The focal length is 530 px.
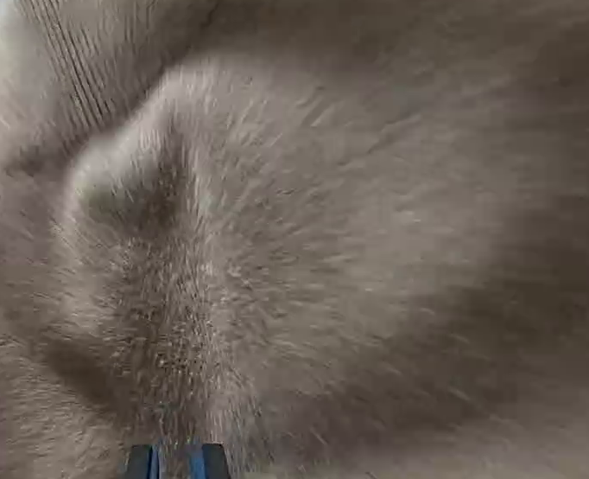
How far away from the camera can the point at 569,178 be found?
7.8 centimetres

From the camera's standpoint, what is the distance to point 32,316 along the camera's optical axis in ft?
0.418

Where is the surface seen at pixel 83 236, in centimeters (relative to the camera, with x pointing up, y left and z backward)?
(0.2, 5.5, -13.2)

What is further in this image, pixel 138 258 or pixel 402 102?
pixel 138 258

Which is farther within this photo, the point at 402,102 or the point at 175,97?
the point at 175,97

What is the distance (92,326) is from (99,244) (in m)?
0.021

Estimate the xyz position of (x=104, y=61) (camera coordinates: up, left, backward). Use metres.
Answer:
(0.050, 0.049, -0.135)

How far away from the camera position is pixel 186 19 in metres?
0.121

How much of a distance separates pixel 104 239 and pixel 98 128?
0.032 m

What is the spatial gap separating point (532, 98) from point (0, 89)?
0.160 meters

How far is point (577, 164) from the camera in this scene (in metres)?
0.078

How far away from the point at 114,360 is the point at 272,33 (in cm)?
8.5

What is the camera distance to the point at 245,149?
0.116 m

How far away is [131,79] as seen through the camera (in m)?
0.131

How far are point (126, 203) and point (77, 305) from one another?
0.095ft

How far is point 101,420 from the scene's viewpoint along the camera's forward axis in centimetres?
11.8

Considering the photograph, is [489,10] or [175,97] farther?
[175,97]

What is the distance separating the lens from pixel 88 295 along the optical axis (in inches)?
4.97

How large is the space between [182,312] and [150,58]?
0.213 ft

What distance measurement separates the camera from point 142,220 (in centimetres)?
12.5

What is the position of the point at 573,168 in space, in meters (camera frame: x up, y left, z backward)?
(0.013, -0.046, -0.078)
